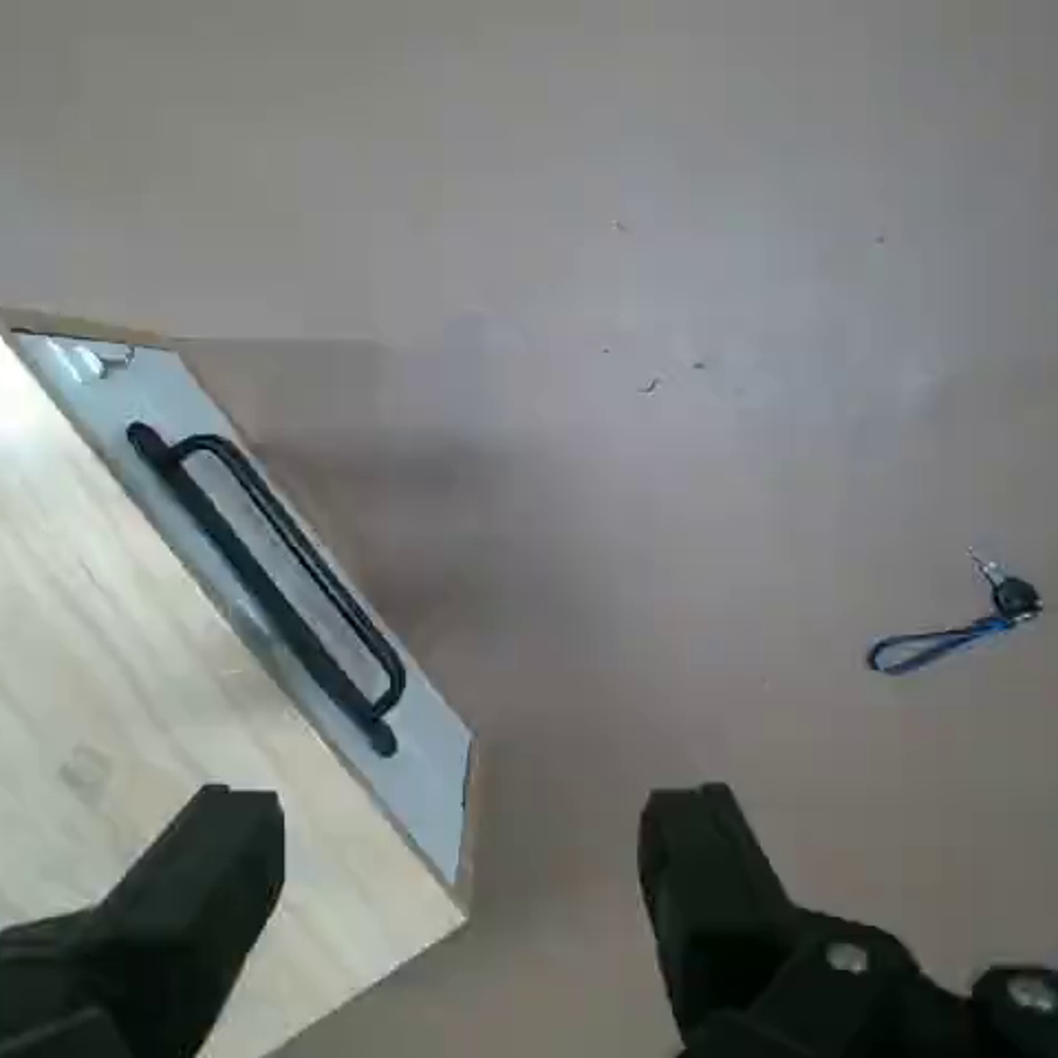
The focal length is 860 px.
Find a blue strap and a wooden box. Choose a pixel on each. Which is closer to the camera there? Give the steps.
Blue strap: at (946, 640), depth ≈ 59.2 cm
Wooden box: at (76, 616), depth ≈ 37.2 cm
Depths: 37.2 < 59.2
Closer: wooden box
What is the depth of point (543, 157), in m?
0.542
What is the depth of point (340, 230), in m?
0.549
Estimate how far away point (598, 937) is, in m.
0.628
